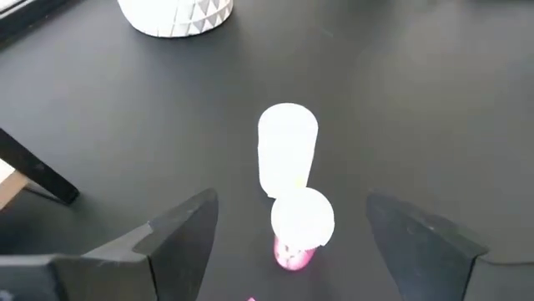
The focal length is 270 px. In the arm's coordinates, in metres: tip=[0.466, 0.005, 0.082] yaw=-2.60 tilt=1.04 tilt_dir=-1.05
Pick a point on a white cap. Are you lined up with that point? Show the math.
White cap: pixel (303, 221)
Spot straight below the gripper: (292, 207)
Offset right in the picture ≈ 0.004 m
Offset up in the picture ≈ -0.006 m
Picture right, in the arm's axes = (cos(yaw), sin(yaw)) = (cos(-2.60), sin(-2.60)) = (-0.857, -0.516)
Picture up, in the arm's axes = (-sin(yaw), cos(yaw)) = (0.516, -0.857)
Move = offset right * picture right + offset up * picture up = 0.004 * (-0.857, -0.516) + (-0.006) * (0.516, -0.857) = (-0.007, 0.003) m
Target = tip + move = (0.466, 0.005) + (-0.007, 0.003) = (0.459, 0.008) m
Length of the move = sqrt((-0.007)^2 + 0.003^2) = 0.008 m
Lined up (within 0.02 m)? 0.008 < 0.02, so yes
